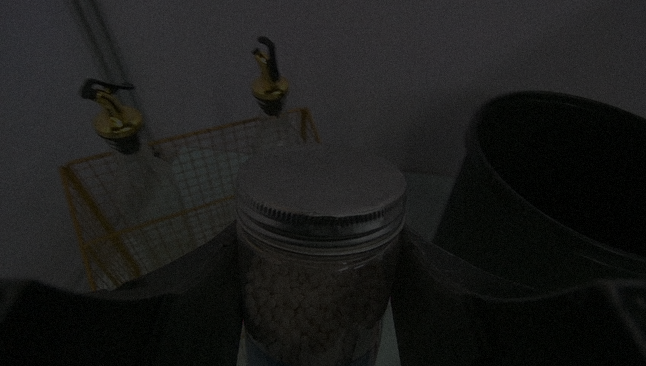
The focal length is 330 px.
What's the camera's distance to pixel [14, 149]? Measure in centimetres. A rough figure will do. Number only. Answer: 41
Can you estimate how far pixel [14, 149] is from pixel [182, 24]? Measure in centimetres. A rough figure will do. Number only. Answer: 28
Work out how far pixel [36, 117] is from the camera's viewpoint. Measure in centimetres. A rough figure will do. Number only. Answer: 43
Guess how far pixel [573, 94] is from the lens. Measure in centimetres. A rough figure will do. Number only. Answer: 53
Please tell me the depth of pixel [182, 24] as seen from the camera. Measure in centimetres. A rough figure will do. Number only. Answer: 50
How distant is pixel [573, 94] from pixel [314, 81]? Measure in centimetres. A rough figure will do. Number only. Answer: 42
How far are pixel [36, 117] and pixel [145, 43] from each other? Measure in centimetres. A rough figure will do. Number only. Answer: 19
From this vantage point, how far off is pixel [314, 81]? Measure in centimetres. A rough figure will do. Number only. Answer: 55
